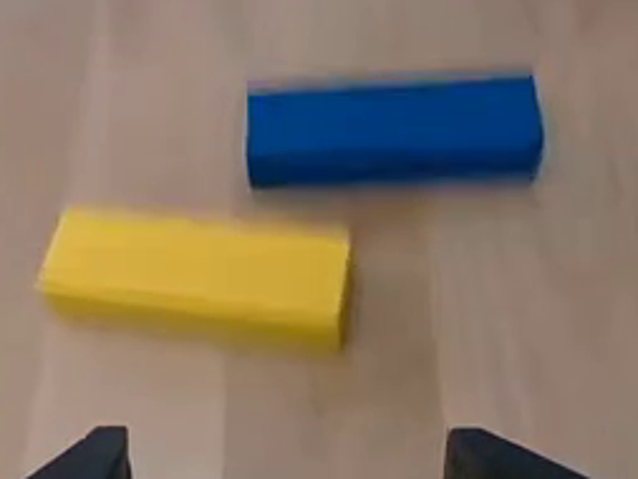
Q: Which way does the blue rectangular block at 392,132 slide in the picture if it's pulled toward the short yellow rectangular block at 195,276, right or left?
A: left
Q: If the blue rectangular block at 392,132 stays put and the short yellow rectangular block at 195,276 is nudged so they touch, which way is the short yellow rectangular block at 195,276 nudged, right or left, as the camera sees it?
A: right
